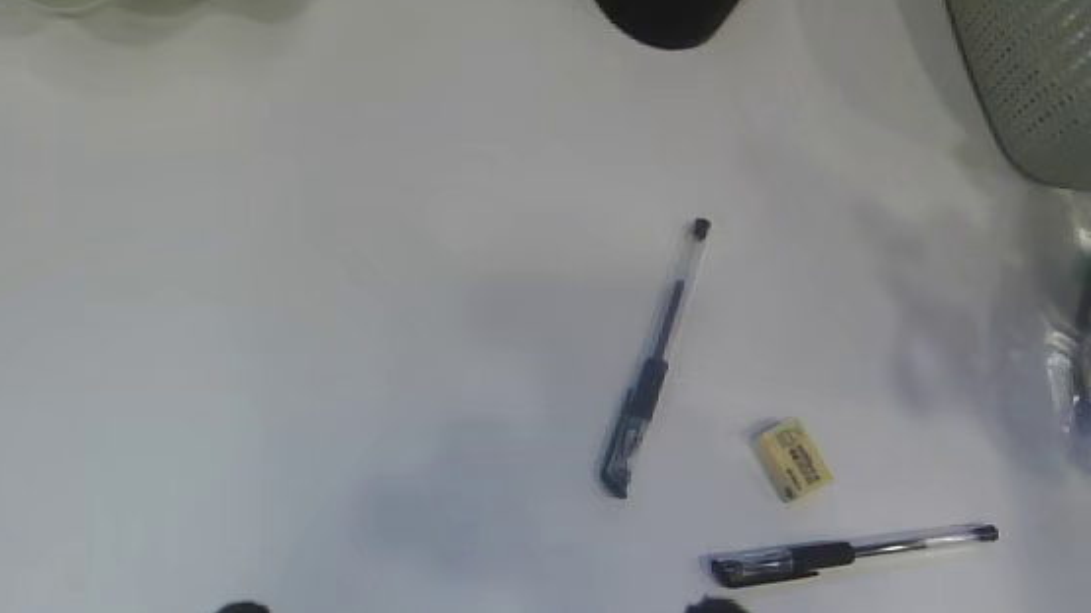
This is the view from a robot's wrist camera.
If I drew a straight line from the pen near (773, 564) to the eraser near (787, 452), how long would it be in centimeters?
Answer:
5.1 cm
Would you mind estimating how wide the eraser is in centimeters?
Answer:
2.4 cm
What's the camera's distance to the bottle in centimeters?
Answer:
48.3 cm
What's the depth to the light green basket in centimeters?
Answer:
51.7 cm
distance camera the pen near (773, 564)
(in centimeters)
Answer:
41.4 cm
